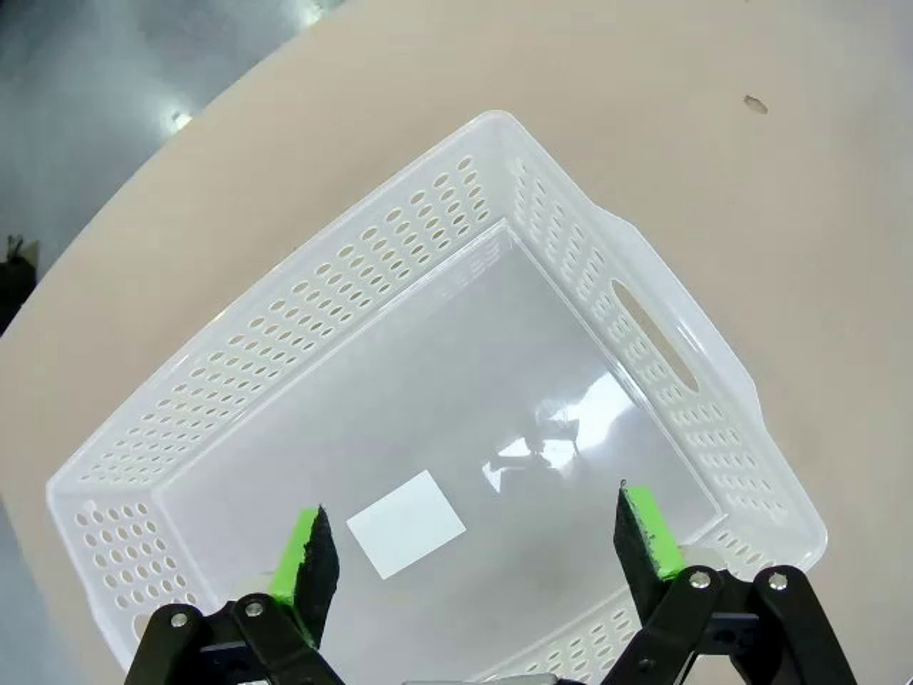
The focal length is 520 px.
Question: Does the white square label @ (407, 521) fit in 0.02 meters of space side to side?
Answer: no

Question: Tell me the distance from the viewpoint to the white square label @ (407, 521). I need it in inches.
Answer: about 9.5 inches

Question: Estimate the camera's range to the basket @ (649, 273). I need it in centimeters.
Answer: about 16.9 centimeters

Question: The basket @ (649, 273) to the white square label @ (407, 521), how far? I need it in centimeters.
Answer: about 16.0 centimeters

